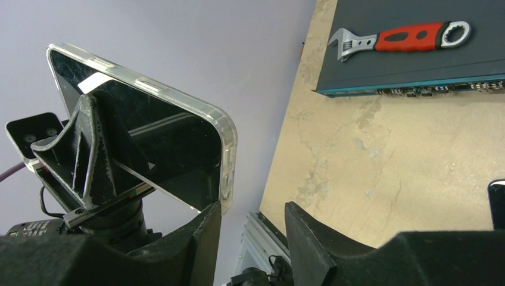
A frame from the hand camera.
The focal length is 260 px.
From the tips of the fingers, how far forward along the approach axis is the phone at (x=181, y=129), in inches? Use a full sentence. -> In the gripper's forward direction, the gap from the tips to the phone at (x=181, y=129) measures 0.5 in.
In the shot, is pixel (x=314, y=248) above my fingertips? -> No.
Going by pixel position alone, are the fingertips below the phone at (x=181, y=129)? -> Yes.
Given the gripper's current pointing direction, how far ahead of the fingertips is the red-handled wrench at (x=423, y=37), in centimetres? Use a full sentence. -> The fingertips would come level with the red-handled wrench at (x=423, y=37) after a forward move of 26.1 cm.
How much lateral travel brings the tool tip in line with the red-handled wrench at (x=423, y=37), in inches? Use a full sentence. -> The TCP must translate sideways to align with the red-handled wrench at (x=423, y=37), by 8.9 in right.
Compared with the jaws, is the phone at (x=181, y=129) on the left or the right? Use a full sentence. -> The phone at (x=181, y=129) lies to the gripper's left.
